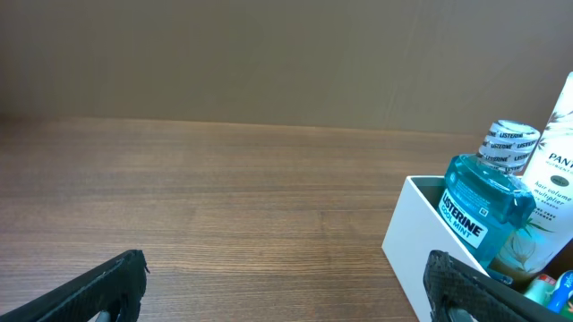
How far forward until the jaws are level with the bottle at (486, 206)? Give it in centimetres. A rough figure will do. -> 12
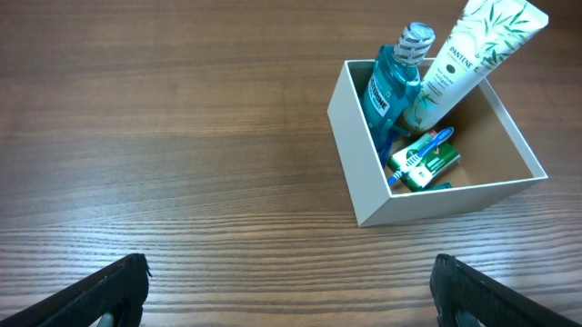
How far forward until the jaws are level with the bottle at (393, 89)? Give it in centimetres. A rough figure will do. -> 26
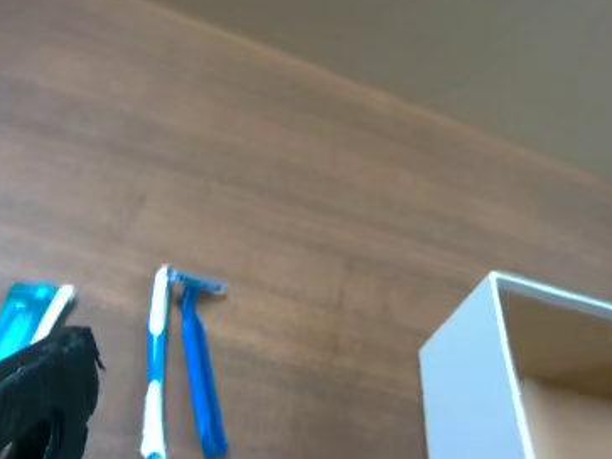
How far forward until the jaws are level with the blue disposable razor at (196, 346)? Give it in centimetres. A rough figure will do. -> 18
